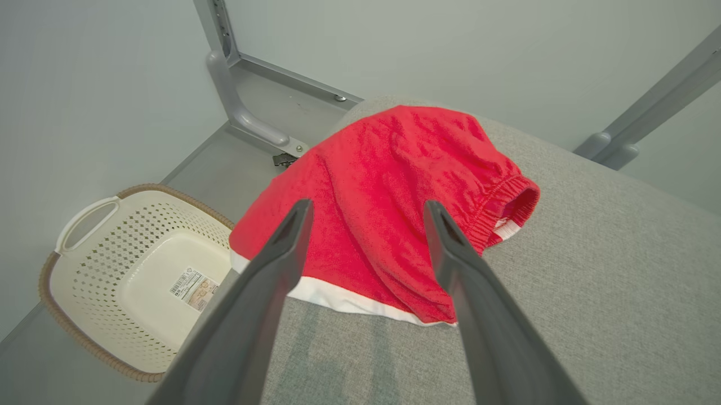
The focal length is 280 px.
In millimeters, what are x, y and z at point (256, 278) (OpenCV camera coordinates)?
(-26, 22, 70)

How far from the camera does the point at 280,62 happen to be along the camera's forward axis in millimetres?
798

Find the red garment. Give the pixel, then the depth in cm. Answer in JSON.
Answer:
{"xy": [394, 214], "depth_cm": 23.4}

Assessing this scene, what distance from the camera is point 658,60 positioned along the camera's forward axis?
0.443 meters

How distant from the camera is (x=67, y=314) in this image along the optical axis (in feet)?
1.250

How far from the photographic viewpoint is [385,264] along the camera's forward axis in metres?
0.208

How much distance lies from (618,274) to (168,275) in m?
0.717

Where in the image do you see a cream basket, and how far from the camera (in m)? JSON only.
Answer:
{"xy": [74, 265], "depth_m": 0.434}

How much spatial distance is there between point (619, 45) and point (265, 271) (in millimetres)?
665

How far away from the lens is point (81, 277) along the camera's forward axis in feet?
1.472

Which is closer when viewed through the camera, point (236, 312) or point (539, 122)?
point (236, 312)

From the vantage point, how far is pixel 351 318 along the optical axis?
0.219 m

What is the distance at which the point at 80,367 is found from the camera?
17.85 inches

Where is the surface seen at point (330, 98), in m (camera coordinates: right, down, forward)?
(-0.090, -0.286, 0.827)

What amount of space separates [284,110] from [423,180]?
692mm

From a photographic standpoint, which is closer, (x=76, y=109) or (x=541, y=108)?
(x=76, y=109)

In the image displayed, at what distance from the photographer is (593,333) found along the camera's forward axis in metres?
0.221

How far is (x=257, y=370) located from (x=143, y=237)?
63.5cm

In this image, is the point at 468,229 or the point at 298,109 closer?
the point at 468,229
